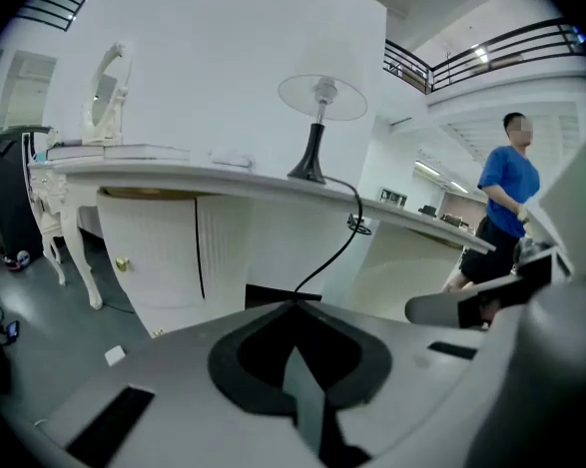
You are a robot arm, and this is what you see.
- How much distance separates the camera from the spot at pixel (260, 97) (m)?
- That's 0.500 metres.
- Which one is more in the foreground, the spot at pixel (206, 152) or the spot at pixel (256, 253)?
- the spot at pixel (206, 152)
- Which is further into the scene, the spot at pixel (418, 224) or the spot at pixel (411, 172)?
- The farther one is the spot at pixel (411, 172).
